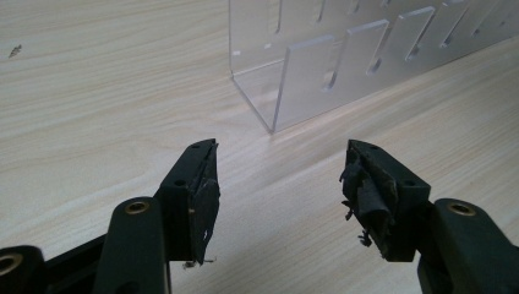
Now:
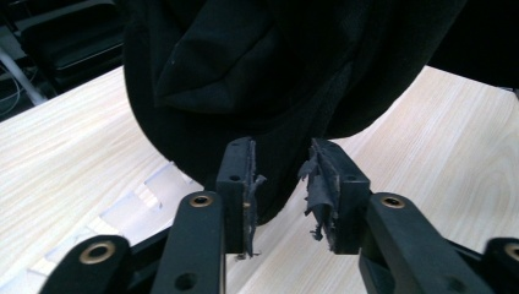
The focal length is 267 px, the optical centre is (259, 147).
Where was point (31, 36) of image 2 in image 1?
out of view
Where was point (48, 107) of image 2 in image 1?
out of view
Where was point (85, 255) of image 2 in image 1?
on the gripper
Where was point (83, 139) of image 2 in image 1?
out of view
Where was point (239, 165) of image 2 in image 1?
on the gripper
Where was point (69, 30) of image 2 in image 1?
out of view
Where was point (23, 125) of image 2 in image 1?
out of view
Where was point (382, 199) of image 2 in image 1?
on the gripper
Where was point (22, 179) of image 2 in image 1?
out of view
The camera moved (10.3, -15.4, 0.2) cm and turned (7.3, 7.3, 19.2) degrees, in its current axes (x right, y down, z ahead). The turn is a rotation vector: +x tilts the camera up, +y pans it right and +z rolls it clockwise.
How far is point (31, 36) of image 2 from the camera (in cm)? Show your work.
In image 1: out of view, so can't triangulate
Depth ≈ 89.8 cm
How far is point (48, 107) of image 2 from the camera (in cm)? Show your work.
In image 1: out of view, so can't triangulate
Depth ≈ 40.1 cm
